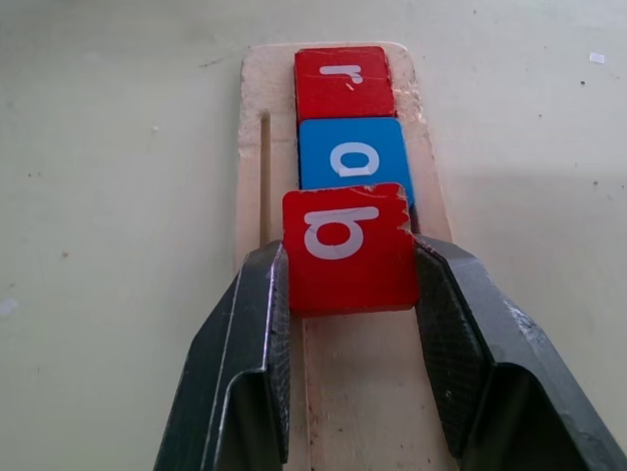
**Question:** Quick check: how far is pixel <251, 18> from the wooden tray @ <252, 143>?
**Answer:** The wooden tray @ <252, 143> lies at a distance from pixel <251, 18> of about 6.6 centimeters.

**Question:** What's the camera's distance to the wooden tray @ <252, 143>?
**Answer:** The range from the camera to the wooden tray @ <252, 143> is 12.5 centimeters.

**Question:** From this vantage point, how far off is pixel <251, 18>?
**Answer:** The depth of pixel <251, 18> is 15.6 centimeters.

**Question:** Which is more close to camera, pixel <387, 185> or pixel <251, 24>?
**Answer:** Depth-wise, of pixel <387, 185> and pixel <251, 24>, the nearer is pixel <387, 185>.

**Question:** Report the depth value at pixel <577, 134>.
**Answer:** The depth of pixel <577, 134> is 13.3 centimeters.

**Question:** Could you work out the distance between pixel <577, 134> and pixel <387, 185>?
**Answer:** Pixel <577, 134> and pixel <387, 185> are 8.2 centimeters apart.

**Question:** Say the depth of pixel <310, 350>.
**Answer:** By my estimate, pixel <310, 350> is 9.9 centimeters from the camera.

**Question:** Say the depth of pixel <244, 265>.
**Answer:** The camera is separated from pixel <244, 265> by 8.3 centimeters.

